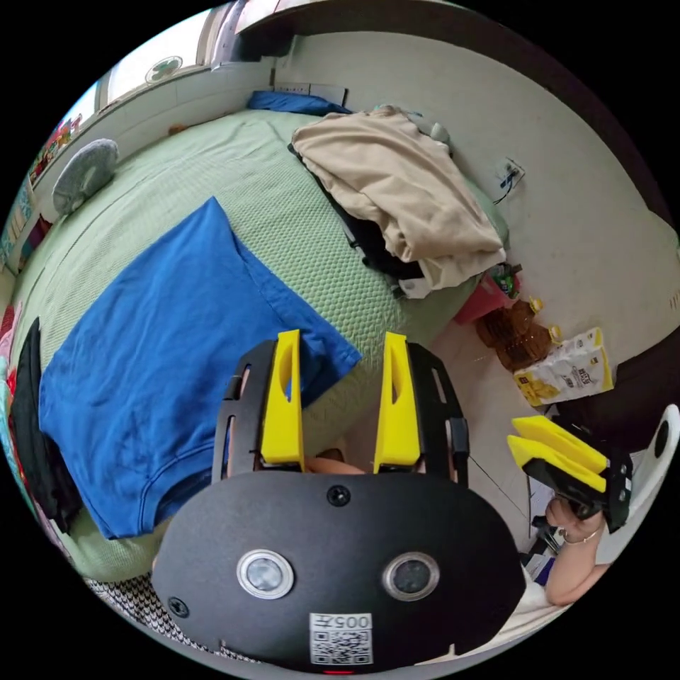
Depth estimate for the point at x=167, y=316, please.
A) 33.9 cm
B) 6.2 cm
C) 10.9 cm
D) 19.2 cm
D)
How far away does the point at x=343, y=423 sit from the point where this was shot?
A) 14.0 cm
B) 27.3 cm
B)
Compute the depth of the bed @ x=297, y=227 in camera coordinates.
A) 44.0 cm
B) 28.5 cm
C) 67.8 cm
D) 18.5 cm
B)
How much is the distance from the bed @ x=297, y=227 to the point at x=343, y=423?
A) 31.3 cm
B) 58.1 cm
A)
